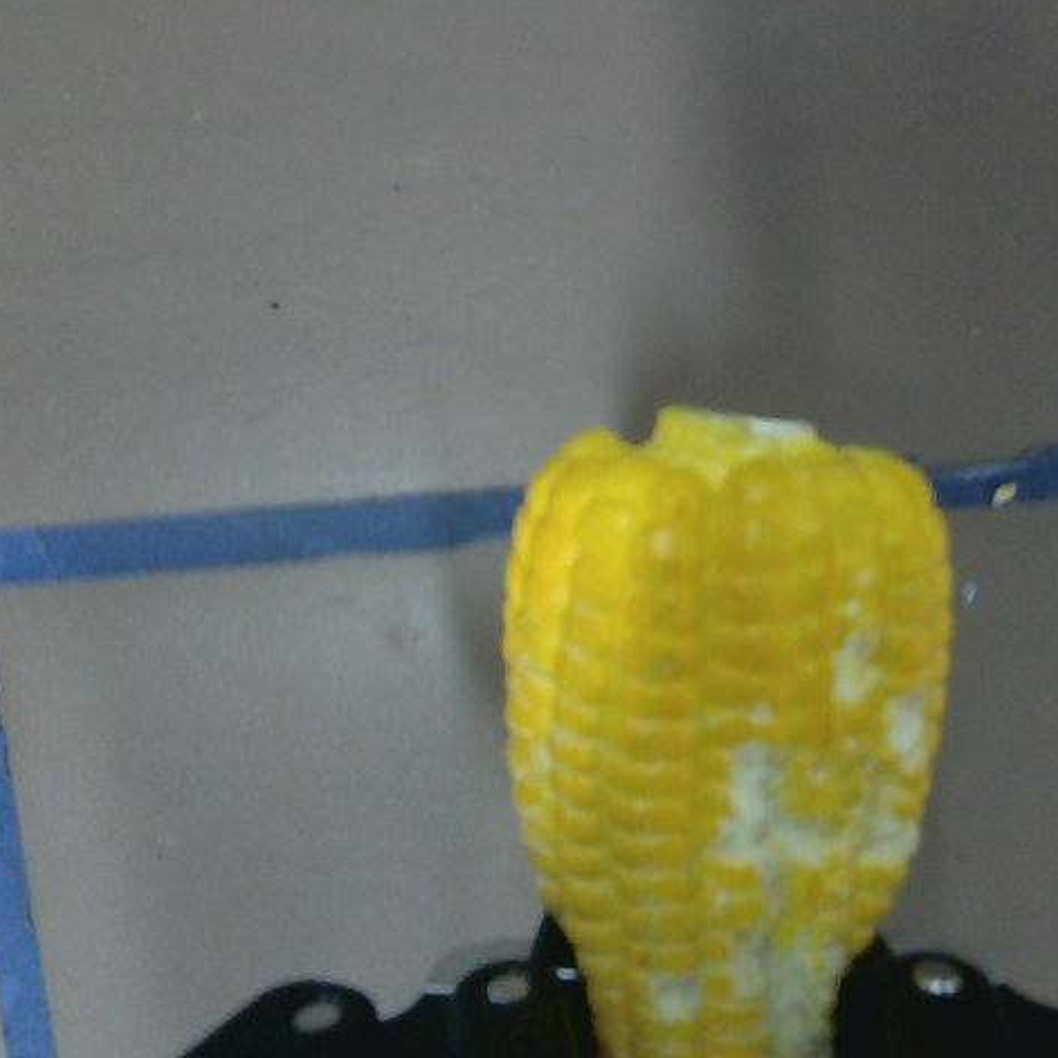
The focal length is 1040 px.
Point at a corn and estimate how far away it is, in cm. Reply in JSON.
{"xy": [726, 587], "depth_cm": 10.4}
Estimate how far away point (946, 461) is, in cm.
18.4
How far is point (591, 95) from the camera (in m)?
0.174
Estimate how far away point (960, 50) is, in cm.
17.2
